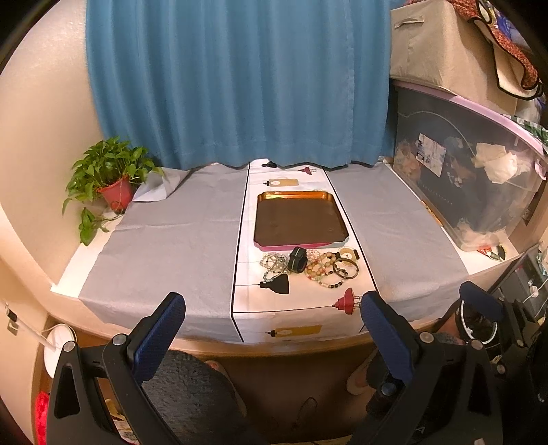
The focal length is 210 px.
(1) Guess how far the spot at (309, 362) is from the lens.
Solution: About 0.752 m.
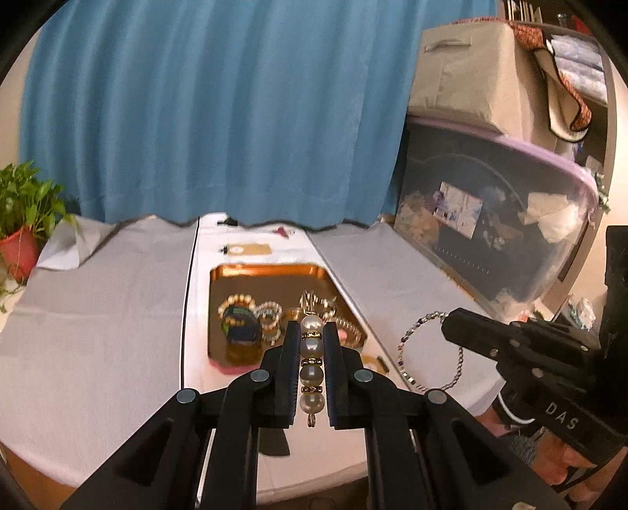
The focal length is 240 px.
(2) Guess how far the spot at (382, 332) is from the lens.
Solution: About 0.423 m.
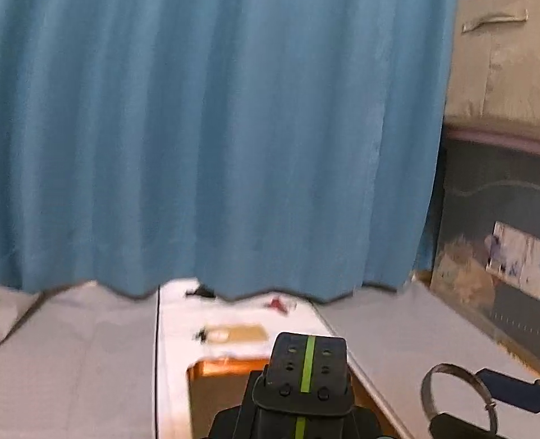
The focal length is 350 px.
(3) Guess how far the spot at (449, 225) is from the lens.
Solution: About 0.792 m.
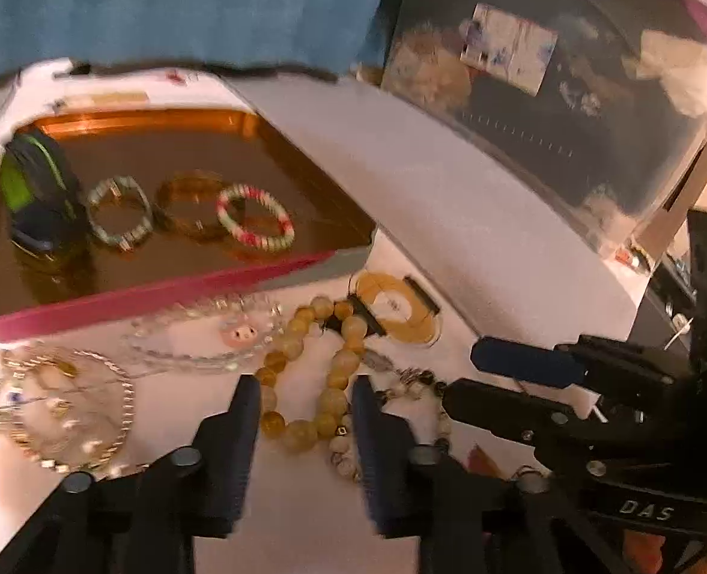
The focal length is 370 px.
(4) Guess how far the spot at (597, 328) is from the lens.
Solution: About 0.305 m.
